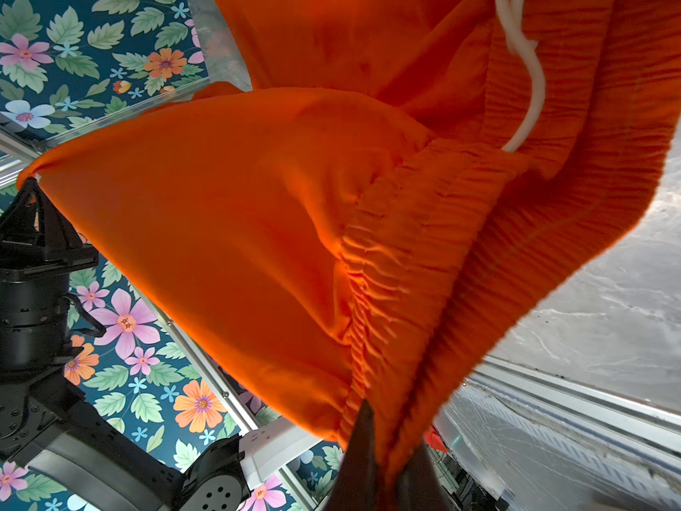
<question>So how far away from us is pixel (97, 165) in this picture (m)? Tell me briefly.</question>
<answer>Somewhere near 0.218 m.</answer>
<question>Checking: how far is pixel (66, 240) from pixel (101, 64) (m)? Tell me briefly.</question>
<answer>Somewhere around 0.428 m.</answer>
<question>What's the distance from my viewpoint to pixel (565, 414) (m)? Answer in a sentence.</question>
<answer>It's 0.275 m away.</answer>
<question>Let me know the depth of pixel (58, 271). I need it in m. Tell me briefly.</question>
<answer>Roughly 0.392 m.</answer>
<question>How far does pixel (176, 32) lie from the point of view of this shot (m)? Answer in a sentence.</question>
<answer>The camera is 0.643 m from pixel (176, 32).</answer>
